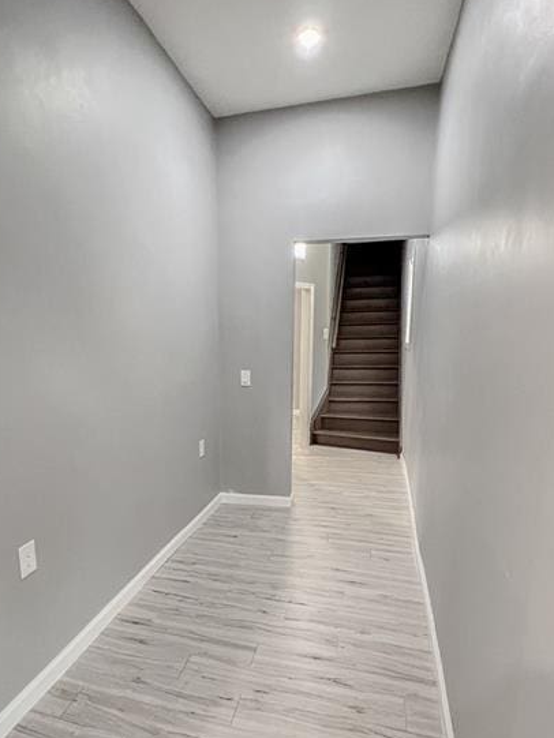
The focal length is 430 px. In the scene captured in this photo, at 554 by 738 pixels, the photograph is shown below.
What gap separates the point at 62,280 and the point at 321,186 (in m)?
2.09

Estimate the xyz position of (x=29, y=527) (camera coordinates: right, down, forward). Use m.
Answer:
(-0.90, 0.58, 1.43)

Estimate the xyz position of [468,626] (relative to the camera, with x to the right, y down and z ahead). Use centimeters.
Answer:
(56, 76, 123)

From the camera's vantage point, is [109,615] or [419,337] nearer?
[109,615]

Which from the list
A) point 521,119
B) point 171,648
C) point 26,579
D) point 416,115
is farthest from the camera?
point 416,115

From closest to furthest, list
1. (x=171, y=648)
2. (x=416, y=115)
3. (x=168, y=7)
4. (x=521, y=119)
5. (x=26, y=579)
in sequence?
(x=521, y=119)
(x=26, y=579)
(x=171, y=648)
(x=168, y=7)
(x=416, y=115)

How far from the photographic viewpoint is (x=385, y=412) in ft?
18.6

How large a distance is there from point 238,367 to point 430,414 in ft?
4.89

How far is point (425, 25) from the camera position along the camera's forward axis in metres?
2.39

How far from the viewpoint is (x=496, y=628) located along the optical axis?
0.98 m

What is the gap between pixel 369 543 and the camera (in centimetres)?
277

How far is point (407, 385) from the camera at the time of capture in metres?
4.49

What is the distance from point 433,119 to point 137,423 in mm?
2639

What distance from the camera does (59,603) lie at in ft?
5.10

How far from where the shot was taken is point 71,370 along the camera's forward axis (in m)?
1.69

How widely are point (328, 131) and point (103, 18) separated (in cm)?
160

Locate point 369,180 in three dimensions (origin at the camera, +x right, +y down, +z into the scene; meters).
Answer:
(0.60, -1.23, 3.11)

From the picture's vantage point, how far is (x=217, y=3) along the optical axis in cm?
216

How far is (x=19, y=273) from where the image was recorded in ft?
4.76

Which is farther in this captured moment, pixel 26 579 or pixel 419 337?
pixel 419 337

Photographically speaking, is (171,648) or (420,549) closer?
(171,648)

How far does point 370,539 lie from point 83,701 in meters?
1.95

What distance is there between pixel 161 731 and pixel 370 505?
241 centimetres
